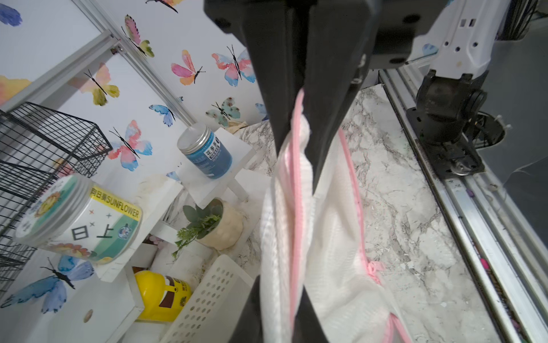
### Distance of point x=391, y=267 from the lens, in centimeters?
33.0

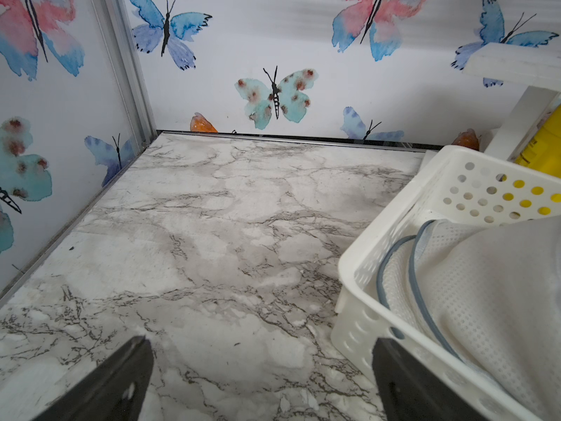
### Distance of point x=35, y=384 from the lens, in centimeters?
15.1

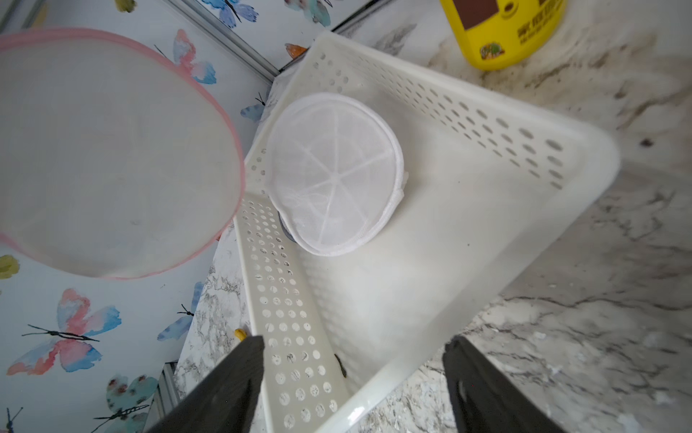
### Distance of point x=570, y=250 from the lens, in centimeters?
15.7

